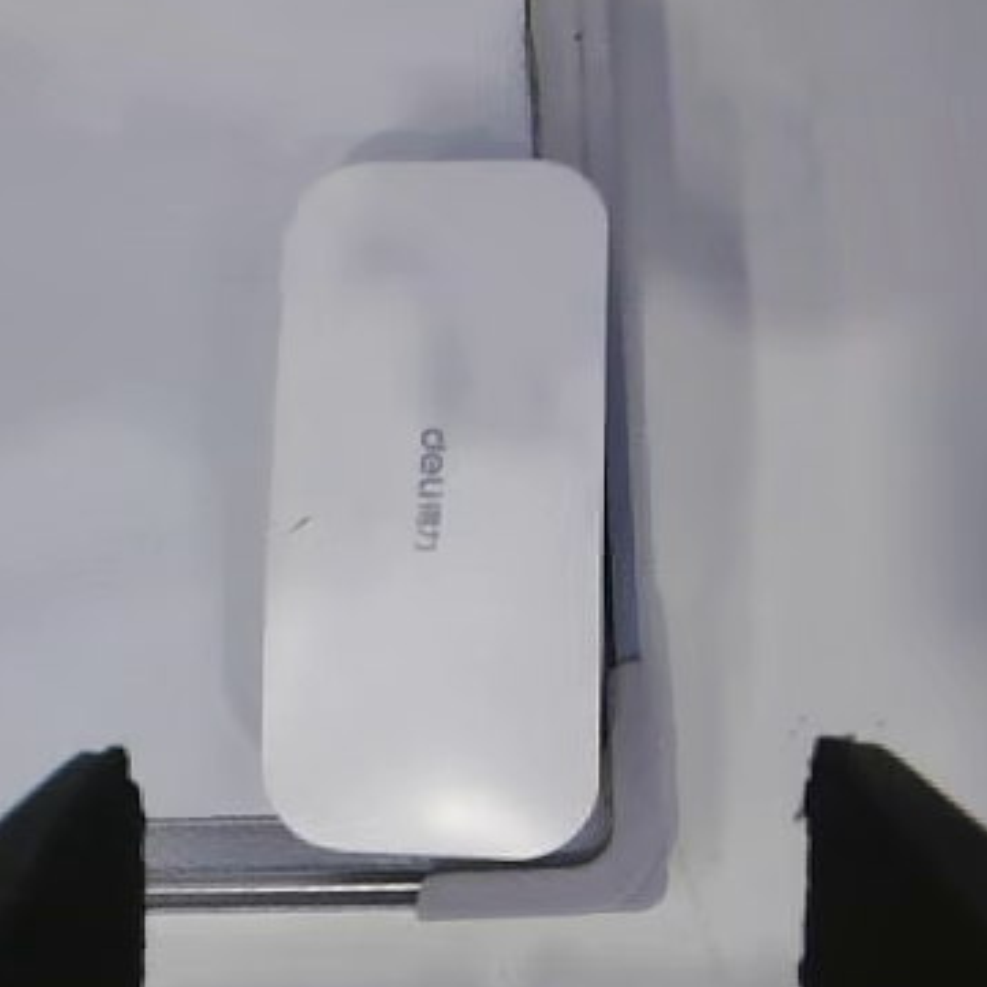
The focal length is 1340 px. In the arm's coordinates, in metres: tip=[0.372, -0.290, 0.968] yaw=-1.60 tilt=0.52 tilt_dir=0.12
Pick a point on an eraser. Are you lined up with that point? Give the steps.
Eraser: at (433, 504)
Going straight down, the gripper lands at: (511, 749)
Error right in the image ≈ -0.013 m
Error up in the image ≈ 0.043 m
Image right, in the arm's axes = (cos(yaw), sin(yaw)) = (cos(-1.60), sin(-1.60)) = (-0.029, -1.000)
Image up, in the arm's axes = (-sin(yaw), cos(yaw)) = (1.000, -0.029)
Move = error right * image right + error up * image up = -0.013 * (-0.029, -1.000) + 0.043 * (1.000, -0.029) = (0.043, 0.012) m
Goal = tip + move = (0.372, -0.290) + (0.043, 0.012) = (0.415, -0.278) m
Length of the move = sqrt(0.043^2 + 0.012^2) = 0.045 m
Lined up (within 0.02 m)? 0.045 >= 0.02, so no
